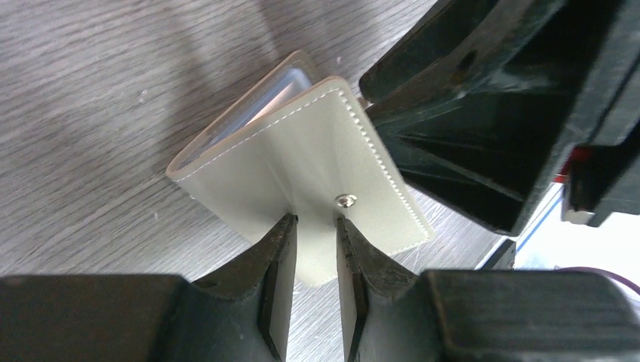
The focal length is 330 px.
In this image, the depth of the surface at column 248, row 72 is roughly 0.139 meters.
The actual distance between the surface at column 248, row 72 and the surface at column 20, row 304 is close to 0.122 meters.
Judging by eye, the surface at column 331, row 335 is 0.240 meters from the camera.
The surface at column 75, row 244 is at a depth of 0.119 meters.
The straight-line distance between the surface at column 331, row 335 and the surface at column 514, row 109 is 0.204 meters.
A string stretched from the surface at column 213, row 78 to the surface at column 360, row 222 would measure 0.088 meters.
